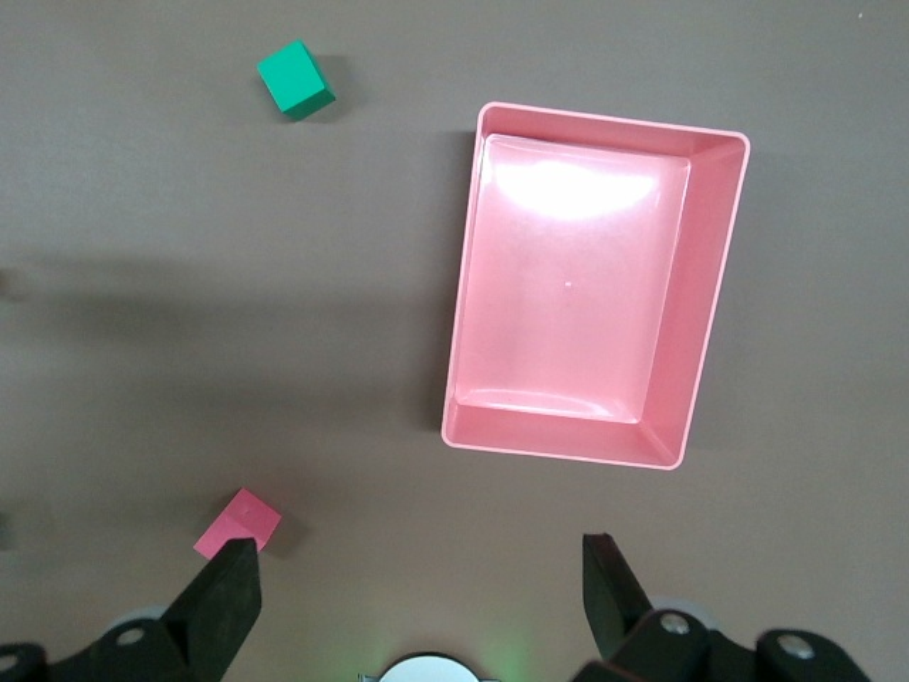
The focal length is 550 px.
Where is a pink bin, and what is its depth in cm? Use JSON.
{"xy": [601, 216], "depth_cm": 59.4}
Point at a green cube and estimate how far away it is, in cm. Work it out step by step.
Pixel: (298, 85)
Edges: (271, 95), (318, 68)
Span in pixels = √((318 − 271)² + (95 − 68)²) = 54 px
Real span ≈ 5.3 cm
Distance from the camera = focal length × real span ÷ span in pixels = 550 × 5.3 ÷ 54 = 54.0 cm
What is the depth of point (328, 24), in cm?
55.4
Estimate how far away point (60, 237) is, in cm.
60.8
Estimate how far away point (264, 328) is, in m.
0.630
